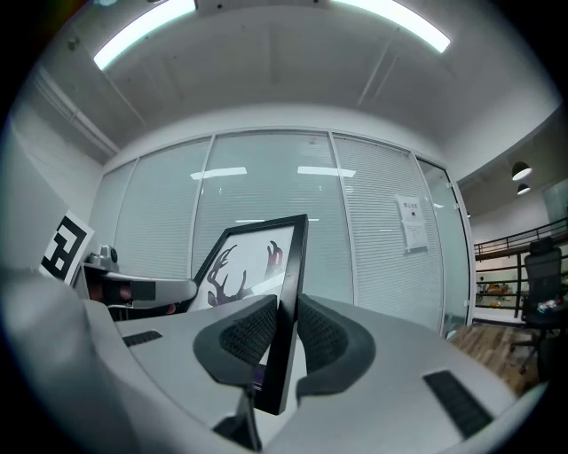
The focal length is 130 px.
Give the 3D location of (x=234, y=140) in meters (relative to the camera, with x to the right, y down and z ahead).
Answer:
(-0.478, -0.808, 1.083)

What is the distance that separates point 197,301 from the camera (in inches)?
5.09

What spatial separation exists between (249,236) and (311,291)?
2.543 ft

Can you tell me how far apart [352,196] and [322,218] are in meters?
0.330

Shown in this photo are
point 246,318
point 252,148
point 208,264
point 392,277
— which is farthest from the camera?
point 252,148

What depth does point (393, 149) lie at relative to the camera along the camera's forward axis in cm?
119.1

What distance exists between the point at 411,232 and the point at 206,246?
1667 millimetres

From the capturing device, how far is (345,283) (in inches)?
32.28

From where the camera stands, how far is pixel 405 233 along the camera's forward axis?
93.1 cm

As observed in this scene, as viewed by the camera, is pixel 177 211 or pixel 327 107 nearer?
pixel 177 211

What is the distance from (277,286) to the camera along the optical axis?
0.122 metres

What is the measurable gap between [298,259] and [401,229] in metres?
1.269

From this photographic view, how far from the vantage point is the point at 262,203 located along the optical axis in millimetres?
936

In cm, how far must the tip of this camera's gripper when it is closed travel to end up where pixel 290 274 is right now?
2.3

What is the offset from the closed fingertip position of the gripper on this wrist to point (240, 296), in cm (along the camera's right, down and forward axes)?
(-3.9, 1.9, 1.8)

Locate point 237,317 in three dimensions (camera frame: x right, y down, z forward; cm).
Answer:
(-2.8, 5.2, 6.6)

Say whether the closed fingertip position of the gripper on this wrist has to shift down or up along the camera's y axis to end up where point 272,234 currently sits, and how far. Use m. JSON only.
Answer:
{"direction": "up", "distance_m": 0.044}

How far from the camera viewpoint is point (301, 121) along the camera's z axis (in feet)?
3.836

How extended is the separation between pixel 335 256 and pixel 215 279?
84.2 cm

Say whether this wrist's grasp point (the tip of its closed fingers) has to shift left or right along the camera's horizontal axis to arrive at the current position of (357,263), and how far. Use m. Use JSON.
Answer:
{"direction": "right", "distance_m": 0.503}

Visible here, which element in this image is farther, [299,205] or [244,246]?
[299,205]

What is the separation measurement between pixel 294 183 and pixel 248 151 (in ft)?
1.678

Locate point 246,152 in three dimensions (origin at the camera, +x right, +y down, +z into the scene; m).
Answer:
(-0.342, -0.638, 1.046)

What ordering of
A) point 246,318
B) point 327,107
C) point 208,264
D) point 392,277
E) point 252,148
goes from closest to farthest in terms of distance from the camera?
point 246,318
point 208,264
point 392,277
point 252,148
point 327,107

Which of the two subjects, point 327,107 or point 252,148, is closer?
point 252,148

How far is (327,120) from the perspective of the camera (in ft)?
3.939

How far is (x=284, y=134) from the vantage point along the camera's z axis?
1.119 metres
